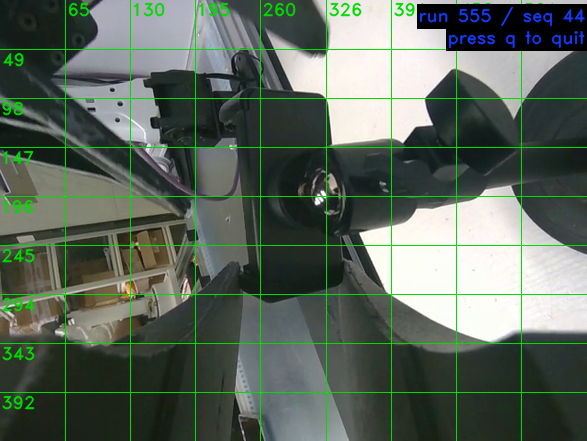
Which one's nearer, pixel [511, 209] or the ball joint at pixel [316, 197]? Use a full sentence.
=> For pixel [511, 209] versus the ball joint at pixel [316, 197], closer to the camera is the ball joint at pixel [316, 197].
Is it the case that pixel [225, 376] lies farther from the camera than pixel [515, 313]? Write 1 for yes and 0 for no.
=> 0
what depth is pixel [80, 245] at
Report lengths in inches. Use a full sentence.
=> The camera depth at pixel [80, 245] is 110.7 inches.
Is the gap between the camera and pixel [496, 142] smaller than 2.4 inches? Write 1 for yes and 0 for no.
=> 0
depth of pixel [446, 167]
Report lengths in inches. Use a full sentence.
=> The camera's distance to pixel [446, 167] comes out to 4.4 inches.
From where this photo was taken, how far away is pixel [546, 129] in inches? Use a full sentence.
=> The depth of pixel [546, 129] is 7.9 inches.
